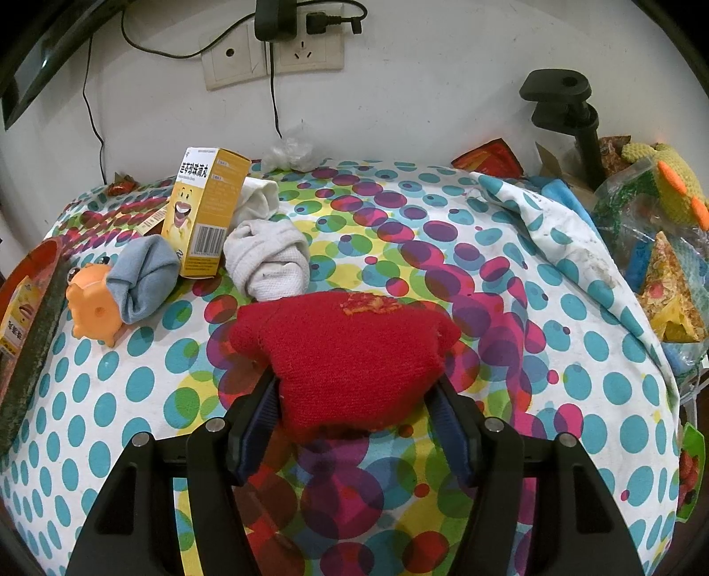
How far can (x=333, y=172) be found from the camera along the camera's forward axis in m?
0.273

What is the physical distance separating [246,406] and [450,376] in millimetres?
97

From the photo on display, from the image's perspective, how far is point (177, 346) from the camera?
0.462 ft

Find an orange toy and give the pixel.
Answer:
[95, 314]

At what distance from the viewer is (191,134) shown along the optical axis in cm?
27.2

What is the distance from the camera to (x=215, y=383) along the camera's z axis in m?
0.127

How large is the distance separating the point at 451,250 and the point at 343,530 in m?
0.186

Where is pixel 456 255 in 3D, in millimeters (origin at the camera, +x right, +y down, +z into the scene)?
(75, -33, 186)

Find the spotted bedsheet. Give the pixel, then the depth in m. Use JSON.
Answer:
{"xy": [508, 247], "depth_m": 0.177}

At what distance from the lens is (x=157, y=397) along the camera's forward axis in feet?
0.390

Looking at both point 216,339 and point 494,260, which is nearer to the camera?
point 216,339

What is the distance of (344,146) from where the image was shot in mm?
290

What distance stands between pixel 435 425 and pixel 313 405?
0.046m

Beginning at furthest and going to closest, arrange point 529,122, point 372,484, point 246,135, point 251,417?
1. point 246,135
2. point 529,122
3. point 372,484
4. point 251,417

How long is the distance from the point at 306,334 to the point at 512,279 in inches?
5.21

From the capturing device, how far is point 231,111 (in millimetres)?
253

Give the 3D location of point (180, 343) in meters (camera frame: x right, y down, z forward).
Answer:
(-0.106, 0.026, 0.142)

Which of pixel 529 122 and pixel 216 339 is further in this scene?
pixel 529 122

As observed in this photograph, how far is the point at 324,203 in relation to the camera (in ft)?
0.760
